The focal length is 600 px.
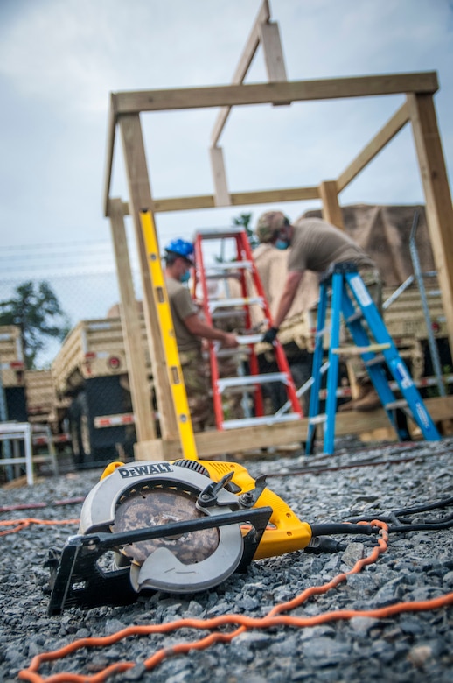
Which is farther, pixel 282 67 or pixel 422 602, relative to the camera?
pixel 282 67

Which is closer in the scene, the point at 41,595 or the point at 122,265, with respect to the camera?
the point at 41,595

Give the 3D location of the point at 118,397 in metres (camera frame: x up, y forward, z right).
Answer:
(-0.83, 8.74, -1.58)

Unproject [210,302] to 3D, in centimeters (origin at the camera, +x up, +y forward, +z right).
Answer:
(40, 618, -17)

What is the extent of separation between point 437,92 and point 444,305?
1.96 metres

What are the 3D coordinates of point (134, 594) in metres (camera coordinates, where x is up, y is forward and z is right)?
(-0.71, 1.68, -0.26)

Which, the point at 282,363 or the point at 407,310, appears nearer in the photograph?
the point at 282,363

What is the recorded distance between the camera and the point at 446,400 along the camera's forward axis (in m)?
5.51

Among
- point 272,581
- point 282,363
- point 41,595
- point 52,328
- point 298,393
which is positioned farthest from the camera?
point 52,328

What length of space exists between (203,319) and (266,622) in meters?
5.08

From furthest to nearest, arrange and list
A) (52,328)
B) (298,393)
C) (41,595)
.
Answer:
(52,328), (298,393), (41,595)

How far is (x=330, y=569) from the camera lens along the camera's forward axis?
1.78 m

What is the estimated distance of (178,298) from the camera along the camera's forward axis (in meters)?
5.78

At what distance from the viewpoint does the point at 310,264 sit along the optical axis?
564 cm

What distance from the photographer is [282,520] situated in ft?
6.40

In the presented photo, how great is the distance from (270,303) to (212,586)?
7.70 m

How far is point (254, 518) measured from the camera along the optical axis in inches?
67.9

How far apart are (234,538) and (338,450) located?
432 centimetres

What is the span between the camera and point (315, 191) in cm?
739

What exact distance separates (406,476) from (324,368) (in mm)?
4521

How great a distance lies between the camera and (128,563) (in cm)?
166

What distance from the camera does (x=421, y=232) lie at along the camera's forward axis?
909 cm

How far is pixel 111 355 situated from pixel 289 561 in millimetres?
7013
